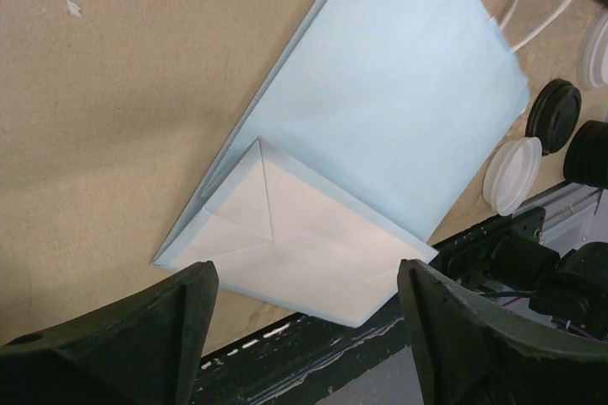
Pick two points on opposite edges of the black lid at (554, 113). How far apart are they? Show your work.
Physical size ~ 7.4 cm
Edge pixels: (540, 143), (570, 82)
Size in pixels = sqrt((570 - 540)**2 + (143 - 82)**2) = 68 px
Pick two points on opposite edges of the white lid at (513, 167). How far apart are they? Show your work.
Physical size ~ 8.4 cm
Edge pixels: (494, 210), (528, 137)
Size in pixels = sqrt((528 - 494)**2 + (210 - 137)**2) = 81 px
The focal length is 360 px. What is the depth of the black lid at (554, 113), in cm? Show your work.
Distance = focal length * physical size / size in pixels = 360 * 7.4 / 68 = 39.2 cm
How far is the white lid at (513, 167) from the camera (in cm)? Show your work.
Distance = focal length * physical size / size in pixels = 360 * 8.4 / 81 = 37.3 cm
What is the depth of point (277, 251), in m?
0.263
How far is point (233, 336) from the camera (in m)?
0.280
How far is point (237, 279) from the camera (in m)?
0.260
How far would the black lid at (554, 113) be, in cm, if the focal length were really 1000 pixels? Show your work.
Distance = focal length * physical size / size in pixels = 1000 * 7.4 / 68 = 108.8 cm
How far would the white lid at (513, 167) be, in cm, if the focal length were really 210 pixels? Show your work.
Distance = focal length * physical size / size in pixels = 210 * 8.4 / 81 = 21.8 cm
